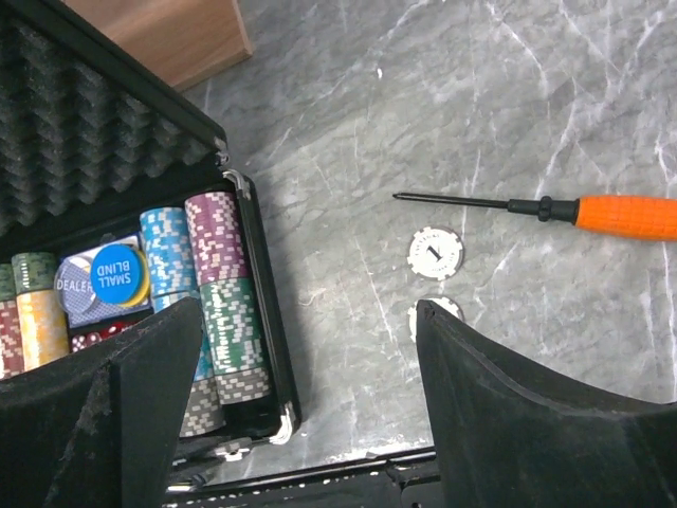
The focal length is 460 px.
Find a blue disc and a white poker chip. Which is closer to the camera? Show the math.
Blue disc: pixel (117, 270), depth: about 37.7 cm
White poker chip: pixel (435, 258), depth: about 33.2 cm
Depths: 33.2 < 37.7
Answer: white poker chip
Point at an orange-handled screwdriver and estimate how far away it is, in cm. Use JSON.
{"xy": [640, 217], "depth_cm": 27.5}
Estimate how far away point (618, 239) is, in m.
0.30
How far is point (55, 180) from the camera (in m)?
0.35
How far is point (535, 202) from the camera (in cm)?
30.4
